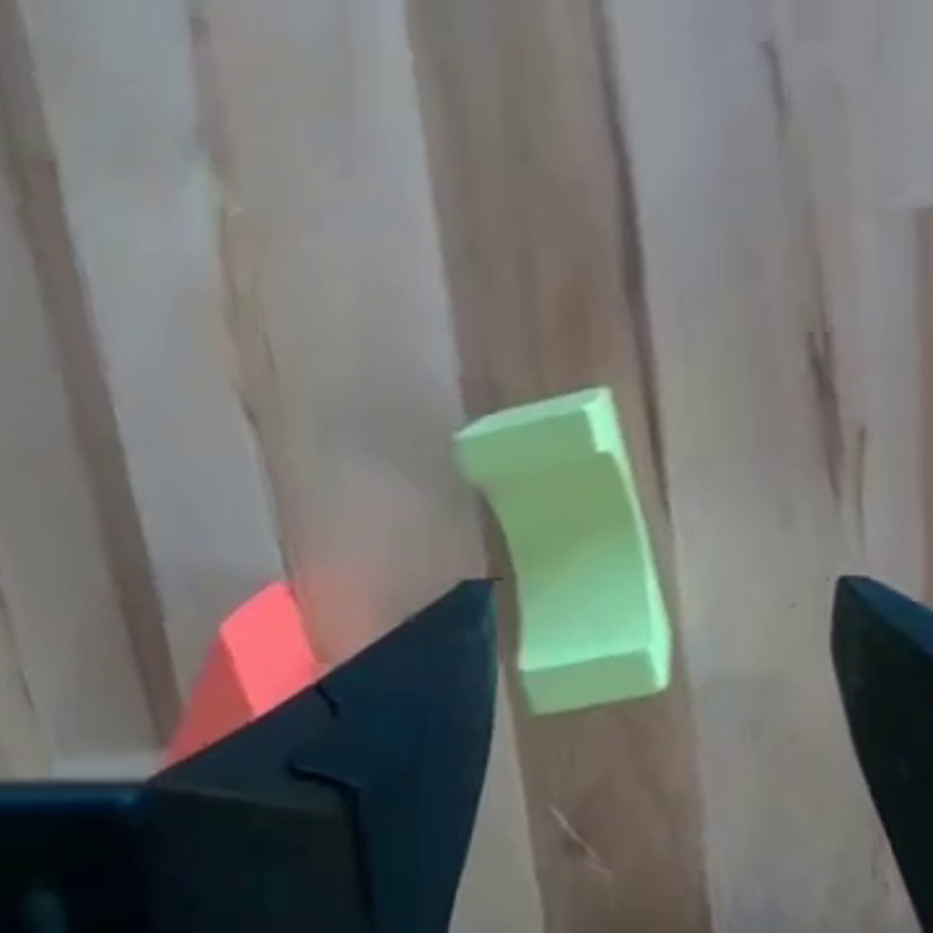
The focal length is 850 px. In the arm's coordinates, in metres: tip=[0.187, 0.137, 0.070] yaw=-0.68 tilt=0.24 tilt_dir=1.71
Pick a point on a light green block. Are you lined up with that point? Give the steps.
Light green block: pixel (576, 594)
Where the gripper would land: (709, 483)
Gap right in the image ≈ -0.027 m
Gap up in the image ≈ -0.023 m
Image right, in the arm's axes = (cos(yaw), sin(yaw)) = (cos(-0.68), sin(-0.68)) = (0.778, -0.629)
Image up, in the arm's axes = (-sin(yaw), cos(yaw)) = (0.629, 0.778)
Move = gap right × image right + gap up × image up = -0.027 × (0.778, -0.629) + (-0.023) × (0.629, 0.778) = (-0.035, -0.001) m
New position = tip + move = (0.187, 0.137) + (-0.035, -0.001) = (0.152, 0.136) m
Distance to move = √((-0.035)² + (-0.001)²) = 0.035 m
Lined up (within 0.02 m)? 0.035 ≥ 0.02, so no
